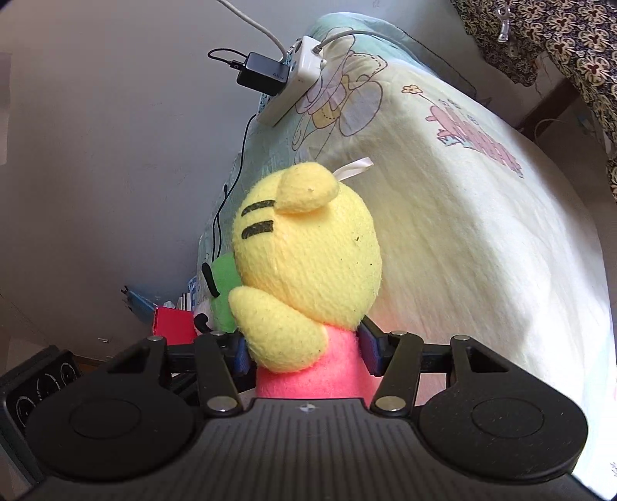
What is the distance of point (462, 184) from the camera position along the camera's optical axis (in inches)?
5.97

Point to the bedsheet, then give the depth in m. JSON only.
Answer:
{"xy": [481, 239], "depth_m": 0.133}

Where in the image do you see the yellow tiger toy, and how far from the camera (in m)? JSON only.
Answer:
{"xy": [308, 251], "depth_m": 0.103}

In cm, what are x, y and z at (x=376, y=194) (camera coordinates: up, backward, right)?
(4.3, -21.0, 5.1)

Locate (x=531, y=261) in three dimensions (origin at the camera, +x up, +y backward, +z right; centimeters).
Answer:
(-0.6, -12.1, 12.0)

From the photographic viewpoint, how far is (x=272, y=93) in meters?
0.378

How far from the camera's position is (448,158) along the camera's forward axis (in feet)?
0.539

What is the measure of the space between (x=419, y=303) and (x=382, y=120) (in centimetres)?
15.3

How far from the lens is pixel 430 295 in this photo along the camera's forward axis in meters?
0.154

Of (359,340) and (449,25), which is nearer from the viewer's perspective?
(359,340)

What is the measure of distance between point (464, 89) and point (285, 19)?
447mm

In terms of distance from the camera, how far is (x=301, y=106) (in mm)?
380

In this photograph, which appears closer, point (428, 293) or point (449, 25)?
point (428, 293)

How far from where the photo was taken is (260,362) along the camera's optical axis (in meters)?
0.099

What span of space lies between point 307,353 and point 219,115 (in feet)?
2.029

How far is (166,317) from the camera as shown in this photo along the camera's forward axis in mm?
401

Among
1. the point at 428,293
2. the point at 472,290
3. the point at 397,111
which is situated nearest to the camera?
the point at 472,290

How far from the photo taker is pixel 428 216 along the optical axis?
6.50 inches

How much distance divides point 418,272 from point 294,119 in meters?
0.319
